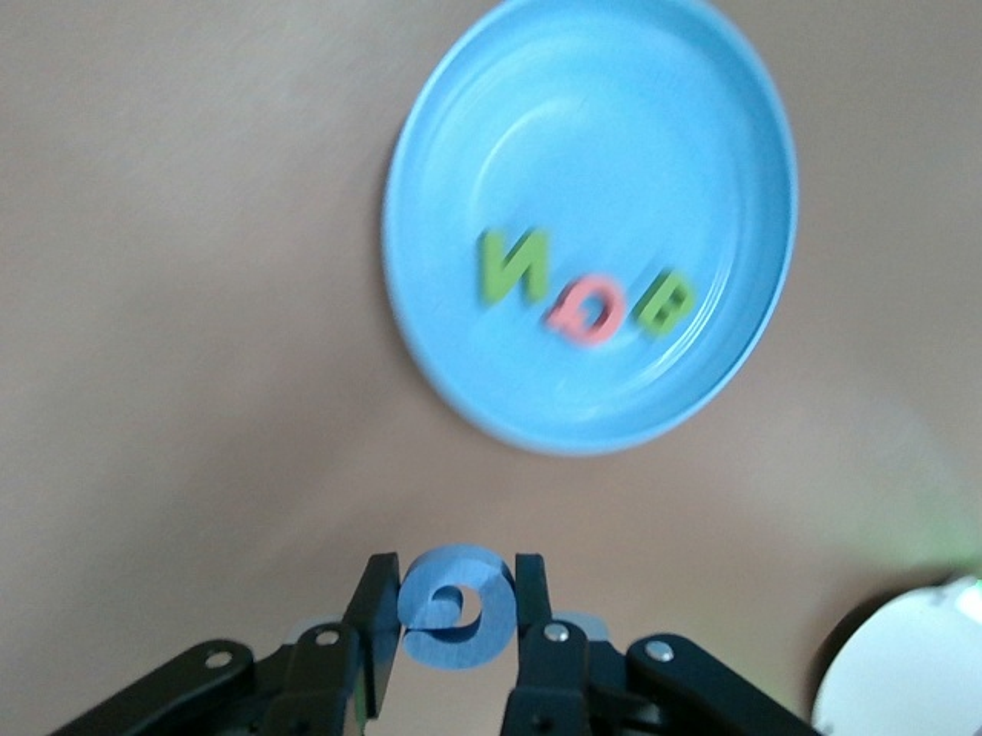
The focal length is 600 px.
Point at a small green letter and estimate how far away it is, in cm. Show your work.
Location: (527, 261)
Endpoints: (482, 266), (547, 266)
Size in the image = 547 - 482 = 65 px
True size ≈ 2.9 cm
Distance from the camera = focal length · true size / size in the image = 600 · 2.9 / 65 = 26.8 cm
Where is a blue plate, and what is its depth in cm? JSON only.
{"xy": [611, 129], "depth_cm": 26.4}
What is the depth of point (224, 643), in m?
0.113
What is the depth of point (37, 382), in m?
0.215
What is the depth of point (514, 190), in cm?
25.6
